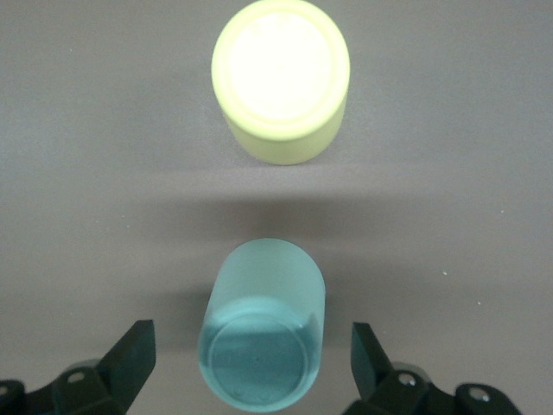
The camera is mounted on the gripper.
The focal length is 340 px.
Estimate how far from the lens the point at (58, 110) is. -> 218 millimeters
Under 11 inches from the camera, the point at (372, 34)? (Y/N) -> Y
